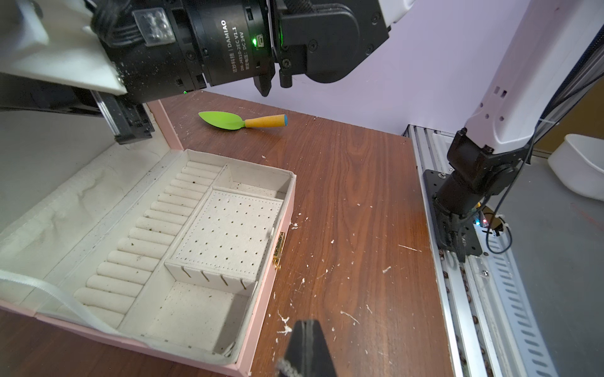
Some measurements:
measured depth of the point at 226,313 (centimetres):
23.5
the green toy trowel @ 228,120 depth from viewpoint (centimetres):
53.2
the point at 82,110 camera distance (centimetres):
15.9
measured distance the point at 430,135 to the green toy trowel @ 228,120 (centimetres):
54.5
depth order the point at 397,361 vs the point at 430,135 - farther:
point at 430,135
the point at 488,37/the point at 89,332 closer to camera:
point at 89,332
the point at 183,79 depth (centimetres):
15.9
